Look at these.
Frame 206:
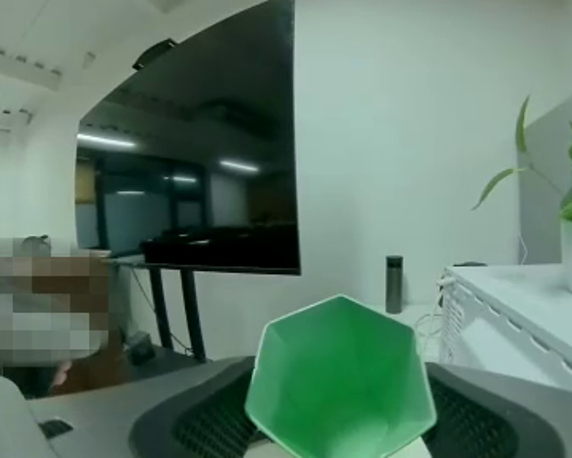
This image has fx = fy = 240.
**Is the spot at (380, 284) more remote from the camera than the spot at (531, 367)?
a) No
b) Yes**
b

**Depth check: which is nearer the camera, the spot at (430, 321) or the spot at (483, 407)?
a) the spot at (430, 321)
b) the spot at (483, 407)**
b

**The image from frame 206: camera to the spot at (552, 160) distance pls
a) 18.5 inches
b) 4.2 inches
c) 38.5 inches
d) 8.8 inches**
a

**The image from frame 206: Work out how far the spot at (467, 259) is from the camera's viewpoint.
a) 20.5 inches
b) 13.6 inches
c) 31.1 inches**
c

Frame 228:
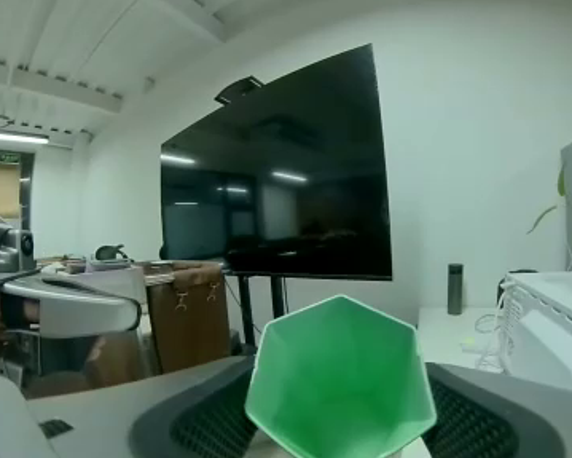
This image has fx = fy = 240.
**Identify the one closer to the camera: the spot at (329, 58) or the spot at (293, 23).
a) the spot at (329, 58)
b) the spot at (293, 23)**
a

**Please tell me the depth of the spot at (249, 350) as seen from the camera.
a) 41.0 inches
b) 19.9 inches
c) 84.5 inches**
a

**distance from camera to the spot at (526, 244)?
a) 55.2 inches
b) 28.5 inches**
b

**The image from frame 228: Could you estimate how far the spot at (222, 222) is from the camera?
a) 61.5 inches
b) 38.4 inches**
b

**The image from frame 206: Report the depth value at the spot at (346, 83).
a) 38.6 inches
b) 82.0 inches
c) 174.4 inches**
a

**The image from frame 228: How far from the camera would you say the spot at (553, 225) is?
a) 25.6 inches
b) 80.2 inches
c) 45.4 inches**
a

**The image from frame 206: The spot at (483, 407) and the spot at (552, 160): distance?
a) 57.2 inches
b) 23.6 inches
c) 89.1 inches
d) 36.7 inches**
d

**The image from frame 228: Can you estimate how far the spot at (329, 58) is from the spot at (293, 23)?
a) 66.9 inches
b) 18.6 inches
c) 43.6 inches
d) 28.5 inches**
c

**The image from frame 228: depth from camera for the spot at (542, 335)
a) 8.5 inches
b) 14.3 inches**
a

